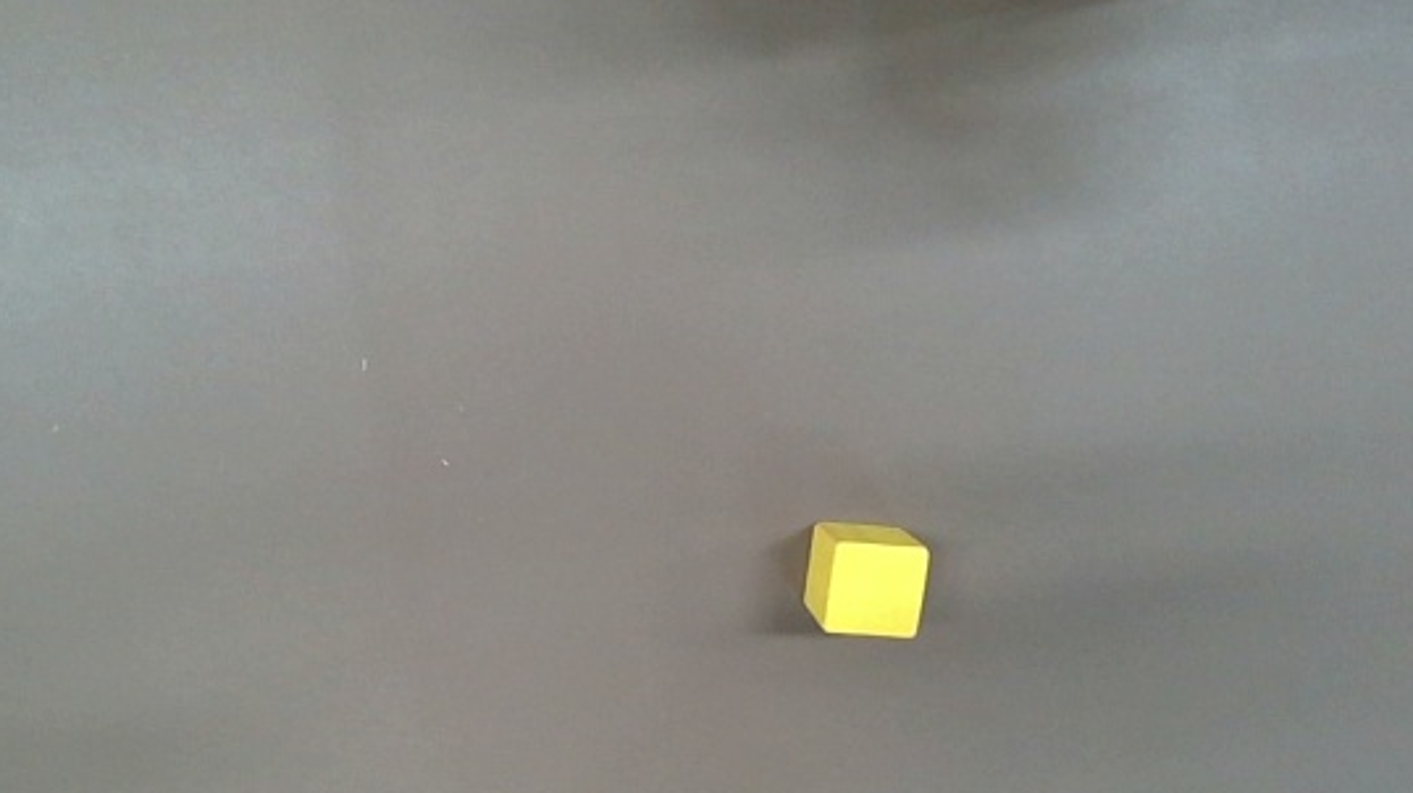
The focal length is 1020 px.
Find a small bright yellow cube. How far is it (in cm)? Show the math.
Location: (865, 589)
Opposite edges: (810, 573), (922, 588)
Apparent size = sqrt((922 - 810)^2 + (588 - 573)^2) = 113 px
Actual size: about 5.7 cm
Depth = focal length * actual size / apparent size = 1020 * 5.7 / 113 = 51.5 cm
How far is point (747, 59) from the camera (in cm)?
50.6
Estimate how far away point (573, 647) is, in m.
0.575
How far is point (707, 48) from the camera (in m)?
0.505
